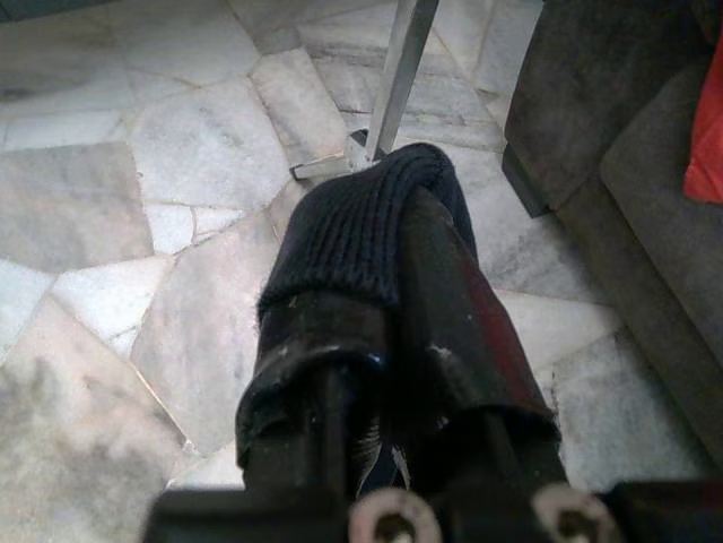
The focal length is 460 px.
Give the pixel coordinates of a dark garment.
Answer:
(373,225)

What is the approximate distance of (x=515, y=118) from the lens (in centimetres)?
72.6

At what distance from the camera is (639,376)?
2.325ft

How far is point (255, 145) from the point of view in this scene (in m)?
0.831

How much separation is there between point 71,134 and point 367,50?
22.71 inches

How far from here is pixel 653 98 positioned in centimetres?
46.6

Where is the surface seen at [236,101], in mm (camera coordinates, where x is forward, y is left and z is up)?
(865, 233, 307)

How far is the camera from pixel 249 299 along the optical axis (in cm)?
72.5

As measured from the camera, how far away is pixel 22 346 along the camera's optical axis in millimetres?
689

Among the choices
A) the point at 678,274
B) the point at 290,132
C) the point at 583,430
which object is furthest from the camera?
the point at 290,132

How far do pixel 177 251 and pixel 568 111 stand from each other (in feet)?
2.033

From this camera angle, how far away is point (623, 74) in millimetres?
501

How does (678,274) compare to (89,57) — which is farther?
(89,57)

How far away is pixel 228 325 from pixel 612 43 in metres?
0.621

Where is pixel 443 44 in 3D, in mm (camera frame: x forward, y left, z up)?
(927, -168, 444)

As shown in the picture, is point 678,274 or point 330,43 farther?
point 330,43

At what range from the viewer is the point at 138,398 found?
664mm

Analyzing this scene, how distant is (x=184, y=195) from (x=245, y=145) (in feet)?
0.461
